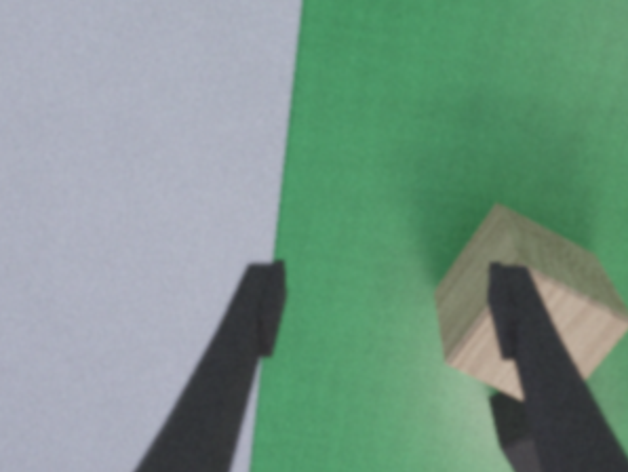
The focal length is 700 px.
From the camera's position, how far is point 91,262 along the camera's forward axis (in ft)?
4.249

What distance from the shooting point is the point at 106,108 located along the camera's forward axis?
1150 mm

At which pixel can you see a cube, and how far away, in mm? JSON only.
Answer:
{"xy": [559, 281], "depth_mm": 229}

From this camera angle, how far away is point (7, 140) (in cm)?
119.1

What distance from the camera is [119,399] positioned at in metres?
1.442

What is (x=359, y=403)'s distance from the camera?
317mm
